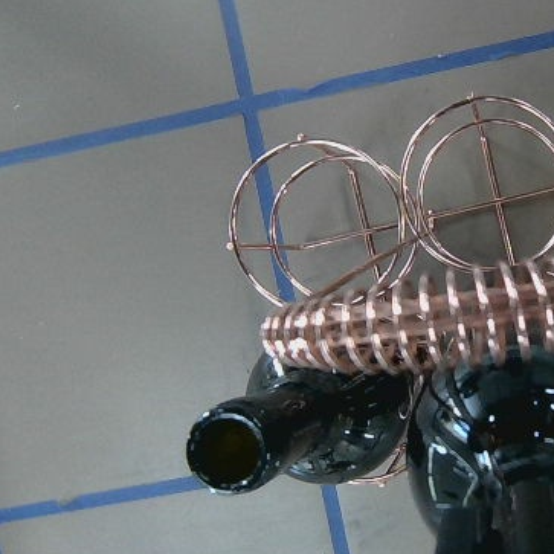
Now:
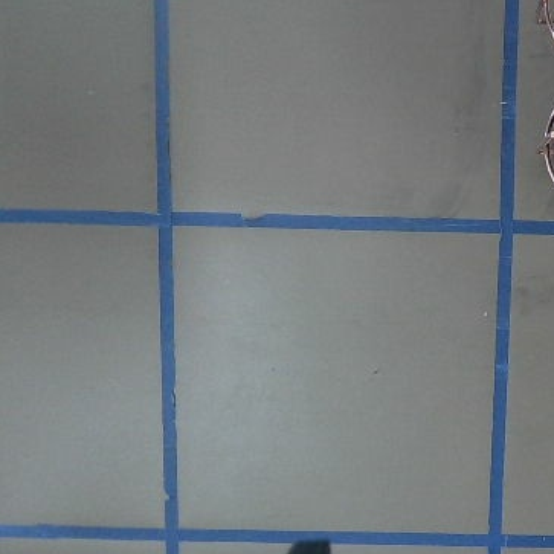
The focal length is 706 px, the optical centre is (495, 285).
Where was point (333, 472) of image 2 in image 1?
out of view
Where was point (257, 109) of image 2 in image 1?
[49, 391]
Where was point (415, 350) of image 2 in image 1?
out of view
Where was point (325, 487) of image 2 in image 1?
out of view
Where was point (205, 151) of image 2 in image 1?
[10, 444]
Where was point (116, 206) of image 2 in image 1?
out of view
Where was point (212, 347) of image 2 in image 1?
out of view
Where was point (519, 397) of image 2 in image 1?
out of view
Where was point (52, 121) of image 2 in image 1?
out of view
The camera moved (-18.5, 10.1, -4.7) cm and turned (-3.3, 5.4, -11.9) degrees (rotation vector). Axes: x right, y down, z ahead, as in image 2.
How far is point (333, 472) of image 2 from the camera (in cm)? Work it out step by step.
In image 1: out of view, so can't triangulate
Estimated depth ≈ 53.0 cm
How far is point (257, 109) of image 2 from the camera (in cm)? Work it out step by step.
In image 1: (49, 391)
Lens distortion: small
Without the rotation = (49, 391) rotated by (3.3, -5.4, 11.9) degrees = (-57, 249)
Shift in x = -57 - 257 = -314 px
Pixels from centre = -57 - 495 = -552 px
Depth = (focal length * move right - pixels from centre * move ahead) / shift = (706 * (-18.5) - (-552) * (-4.7)) / (-314) = (-13061 - 2594.4) / (-314) = -15655.4 / (-314) = 49.9 cm
